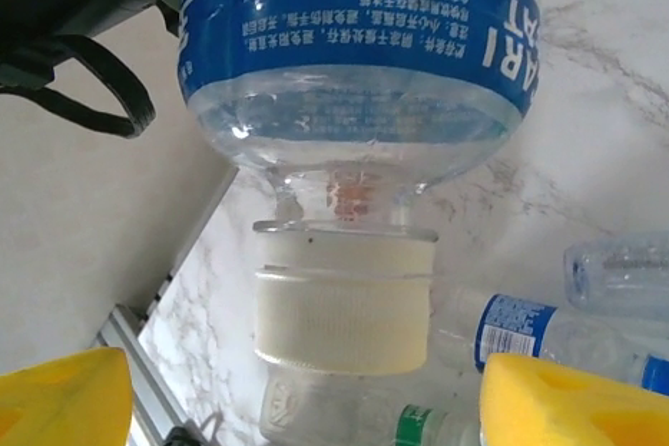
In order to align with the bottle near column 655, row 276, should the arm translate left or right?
right
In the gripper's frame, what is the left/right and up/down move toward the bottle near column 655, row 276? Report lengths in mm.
right by 207 mm and down by 129 mm
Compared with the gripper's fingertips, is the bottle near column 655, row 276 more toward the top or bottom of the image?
top
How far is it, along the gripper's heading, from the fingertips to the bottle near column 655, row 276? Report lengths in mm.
about 207 mm
